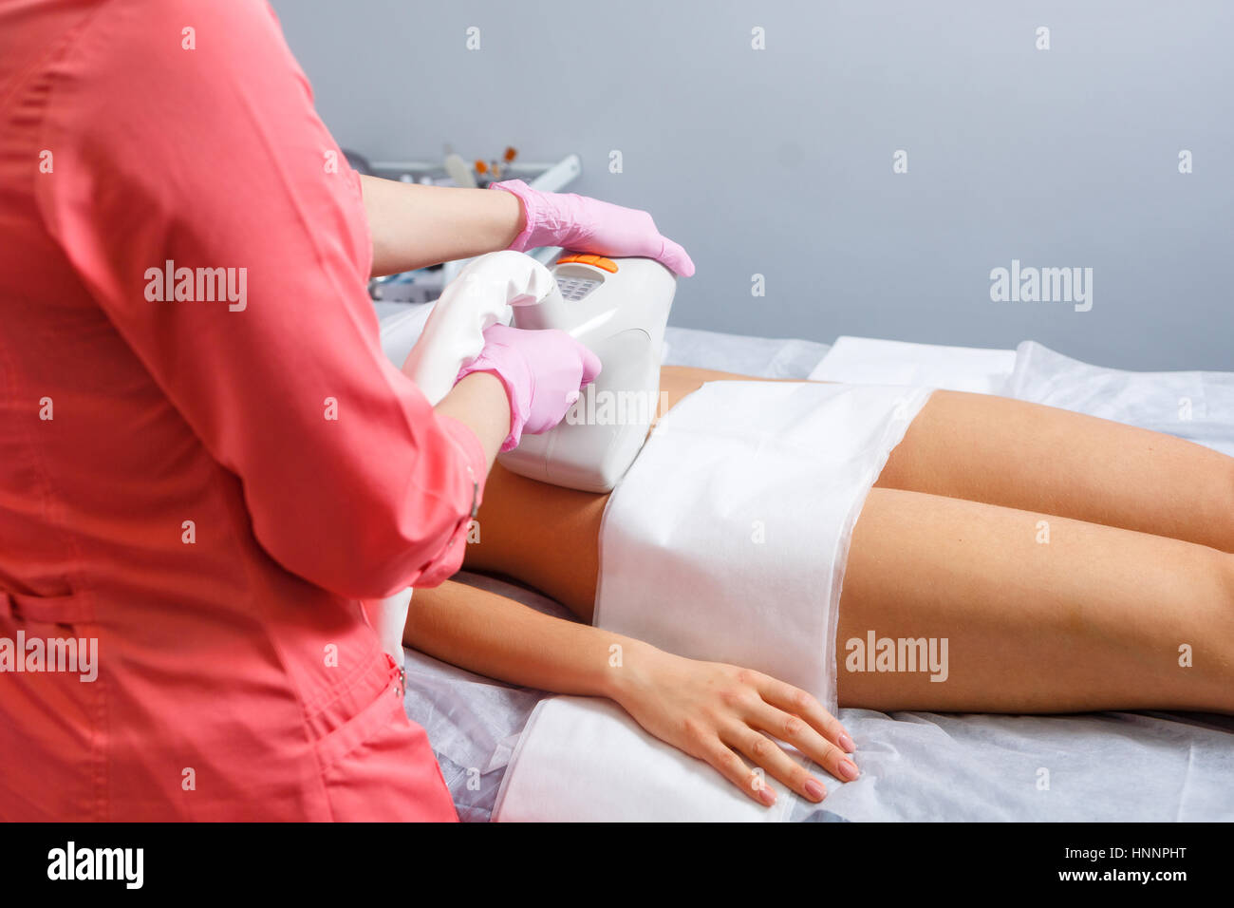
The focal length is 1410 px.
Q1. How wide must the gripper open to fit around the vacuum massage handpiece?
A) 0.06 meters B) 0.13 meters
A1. B

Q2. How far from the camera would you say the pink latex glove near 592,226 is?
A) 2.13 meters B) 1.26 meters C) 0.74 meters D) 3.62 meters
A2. B

